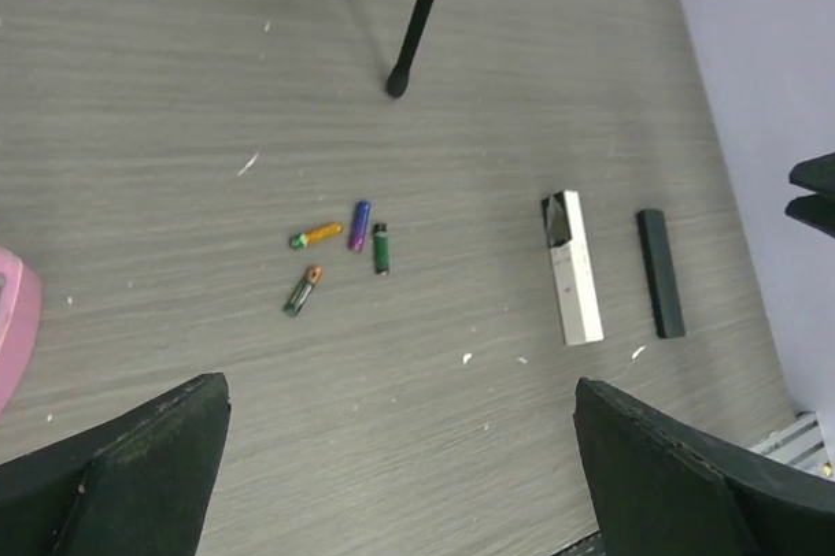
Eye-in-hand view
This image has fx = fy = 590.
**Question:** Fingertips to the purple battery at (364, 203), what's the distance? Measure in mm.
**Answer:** Approximately 359 mm.

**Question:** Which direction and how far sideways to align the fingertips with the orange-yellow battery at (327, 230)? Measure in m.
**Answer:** About 0.061 m to the left.

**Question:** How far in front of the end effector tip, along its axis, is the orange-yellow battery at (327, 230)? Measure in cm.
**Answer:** Estimated 26.6 cm.

